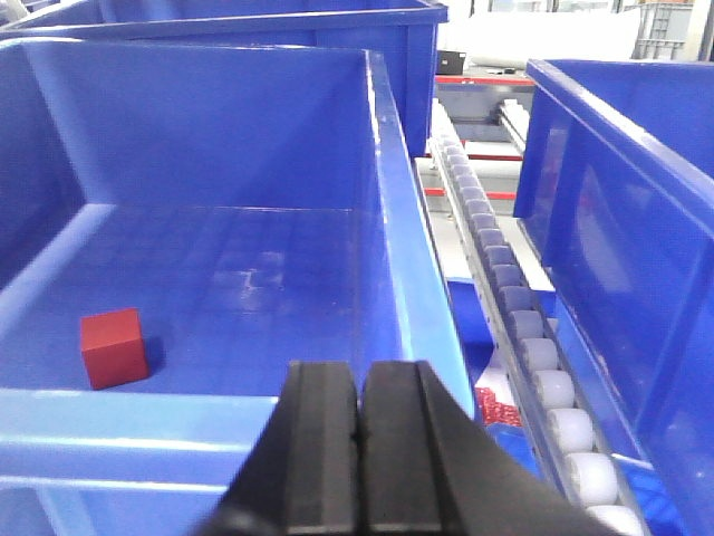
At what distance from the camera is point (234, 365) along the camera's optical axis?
1.275 feet

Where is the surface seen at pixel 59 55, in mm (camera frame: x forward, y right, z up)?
(527, -280, 184)

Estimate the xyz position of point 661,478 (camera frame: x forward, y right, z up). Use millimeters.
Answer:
(333, 182, -137)

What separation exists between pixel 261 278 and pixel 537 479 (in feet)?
1.39

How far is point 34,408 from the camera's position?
13.7 cm

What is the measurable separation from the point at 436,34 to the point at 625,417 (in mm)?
427

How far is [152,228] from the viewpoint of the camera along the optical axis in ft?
1.83

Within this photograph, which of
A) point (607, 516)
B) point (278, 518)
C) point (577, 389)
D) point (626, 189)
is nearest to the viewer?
point (278, 518)

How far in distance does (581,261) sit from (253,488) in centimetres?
41.7

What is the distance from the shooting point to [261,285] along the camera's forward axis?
47.5cm

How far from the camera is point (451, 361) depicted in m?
0.15

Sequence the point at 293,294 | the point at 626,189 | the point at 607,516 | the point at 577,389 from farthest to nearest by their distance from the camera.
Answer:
the point at 293,294 → the point at 577,389 → the point at 626,189 → the point at 607,516

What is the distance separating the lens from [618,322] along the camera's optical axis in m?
0.38

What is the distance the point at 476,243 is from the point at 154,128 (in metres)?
0.35

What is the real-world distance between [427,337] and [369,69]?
0.33 meters

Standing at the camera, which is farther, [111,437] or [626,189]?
[626,189]

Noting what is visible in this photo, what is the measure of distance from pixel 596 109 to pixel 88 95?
459 millimetres

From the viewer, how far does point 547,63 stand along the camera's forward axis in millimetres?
528

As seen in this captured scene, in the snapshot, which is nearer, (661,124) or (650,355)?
(650,355)

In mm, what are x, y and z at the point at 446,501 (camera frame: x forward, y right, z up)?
(71, 12, -32)

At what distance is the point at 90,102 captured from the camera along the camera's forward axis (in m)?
0.55

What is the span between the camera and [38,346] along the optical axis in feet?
1.31
